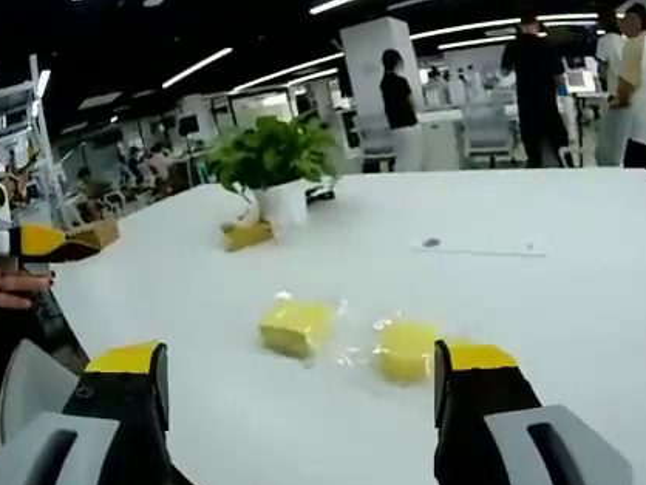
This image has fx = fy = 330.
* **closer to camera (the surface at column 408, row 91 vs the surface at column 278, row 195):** The surface at column 278, row 195.
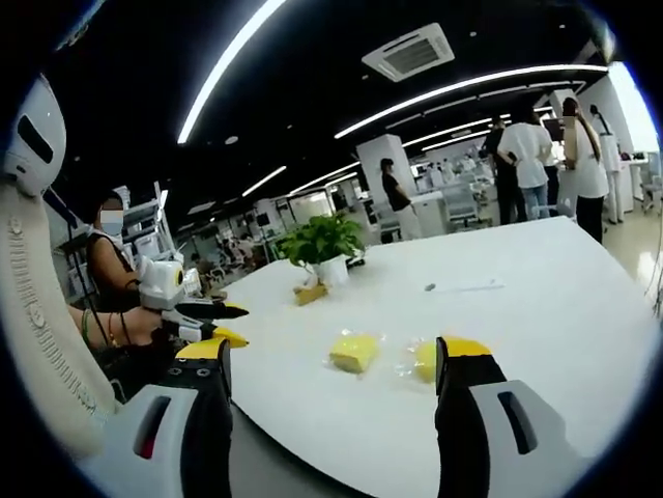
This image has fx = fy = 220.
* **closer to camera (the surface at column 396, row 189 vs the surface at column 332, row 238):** The surface at column 332, row 238.
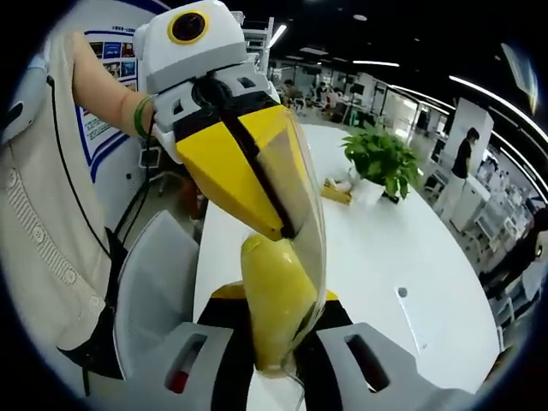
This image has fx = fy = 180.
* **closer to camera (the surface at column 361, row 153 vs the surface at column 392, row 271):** The surface at column 392, row 271.
